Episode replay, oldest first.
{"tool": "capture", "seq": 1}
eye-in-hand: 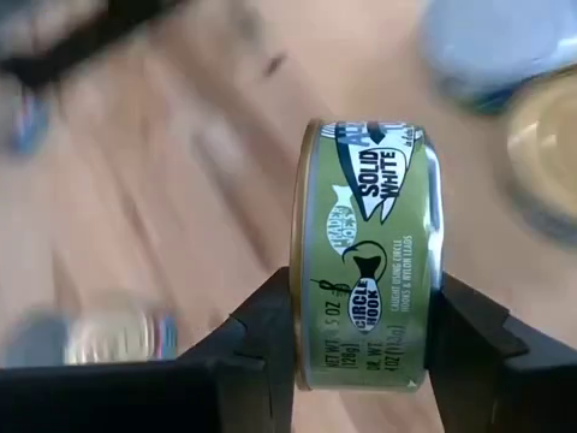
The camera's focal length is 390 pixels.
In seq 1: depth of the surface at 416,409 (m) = 0.29
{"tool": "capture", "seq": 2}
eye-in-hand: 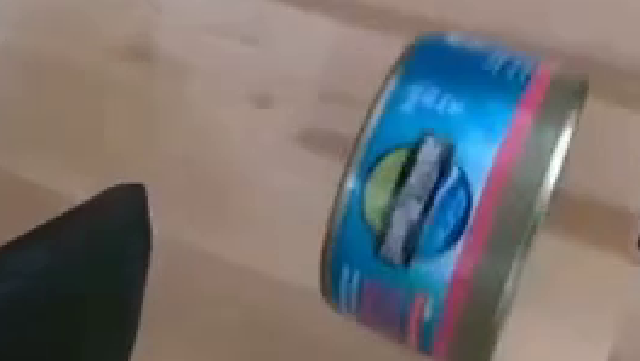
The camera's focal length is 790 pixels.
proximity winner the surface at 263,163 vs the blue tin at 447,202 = blue tin at 447,202
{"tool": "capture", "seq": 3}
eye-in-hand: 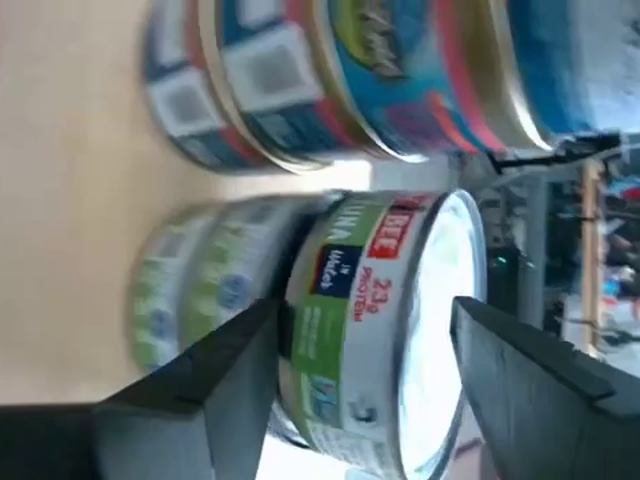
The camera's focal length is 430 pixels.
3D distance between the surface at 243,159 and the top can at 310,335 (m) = 0.08
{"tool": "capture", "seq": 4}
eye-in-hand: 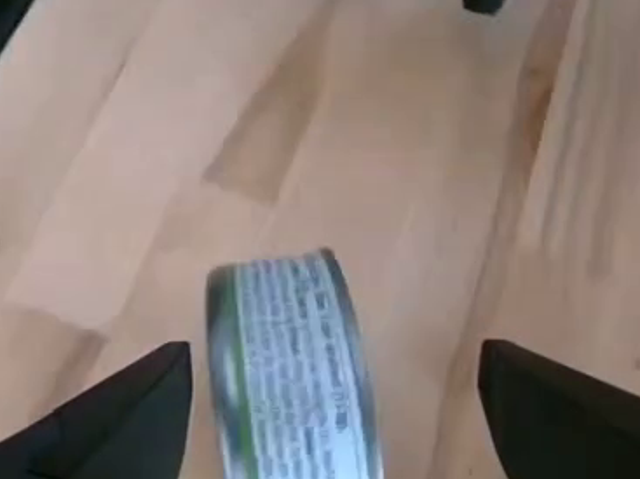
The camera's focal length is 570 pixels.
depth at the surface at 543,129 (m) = 0.25
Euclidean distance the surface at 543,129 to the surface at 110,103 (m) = 0.18
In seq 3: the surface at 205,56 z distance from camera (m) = 0.13
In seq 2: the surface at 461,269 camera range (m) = 0.17
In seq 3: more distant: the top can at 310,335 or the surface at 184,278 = surface at 184,278
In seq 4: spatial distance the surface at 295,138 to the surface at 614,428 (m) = 0.18
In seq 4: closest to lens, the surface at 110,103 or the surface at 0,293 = surface at 0,293
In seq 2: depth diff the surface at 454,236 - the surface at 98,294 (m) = 0.08
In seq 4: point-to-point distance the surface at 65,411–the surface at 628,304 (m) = 0.22
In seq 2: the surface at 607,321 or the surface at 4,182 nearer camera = surface at 607,321
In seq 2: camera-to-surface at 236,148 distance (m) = 0.27
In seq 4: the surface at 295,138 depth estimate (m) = 0.23
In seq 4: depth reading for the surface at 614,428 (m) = 0.07
